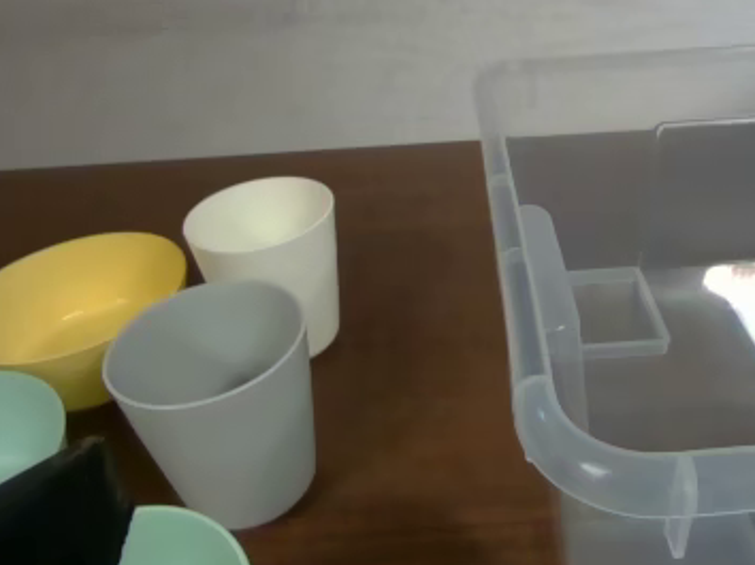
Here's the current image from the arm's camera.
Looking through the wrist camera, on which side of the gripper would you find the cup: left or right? left
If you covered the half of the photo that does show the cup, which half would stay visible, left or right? right
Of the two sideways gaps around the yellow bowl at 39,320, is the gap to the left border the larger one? no
